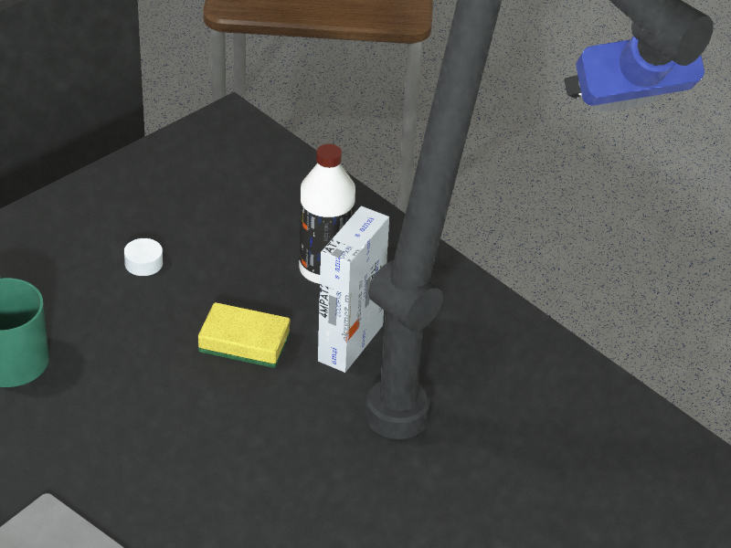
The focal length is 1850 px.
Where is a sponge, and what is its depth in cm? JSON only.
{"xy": [244, 335], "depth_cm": 221.3}
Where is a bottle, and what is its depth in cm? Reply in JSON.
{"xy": [323, 207], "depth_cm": 224.3}
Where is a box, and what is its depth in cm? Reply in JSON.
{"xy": [350, 287], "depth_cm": 212.2}
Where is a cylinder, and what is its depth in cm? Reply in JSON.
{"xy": [143, 257], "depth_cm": 232.0}
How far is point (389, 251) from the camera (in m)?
2.377
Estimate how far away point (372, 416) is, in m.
2.127
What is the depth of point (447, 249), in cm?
238.4
